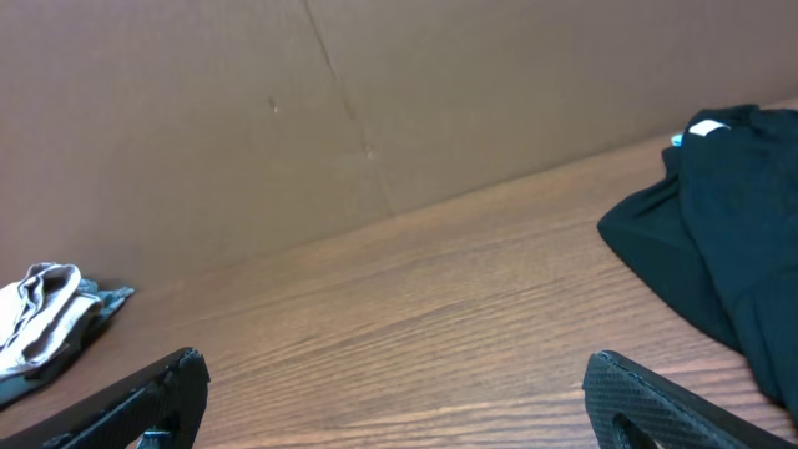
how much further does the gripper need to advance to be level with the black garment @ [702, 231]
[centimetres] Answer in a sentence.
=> Looking down the gripper's axis, the fingertips are behind the black garment @ [702, 231] by 23.0 centimetres.
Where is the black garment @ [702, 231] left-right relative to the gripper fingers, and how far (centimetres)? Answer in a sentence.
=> The TCP must translate sideways to align with the black garment @ [702, 231], by 25.3 centimetres right.
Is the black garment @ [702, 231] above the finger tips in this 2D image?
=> Yes.
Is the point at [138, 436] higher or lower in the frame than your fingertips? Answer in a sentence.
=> In the frame, the point at [138, 436] appears lower than the fingertips.
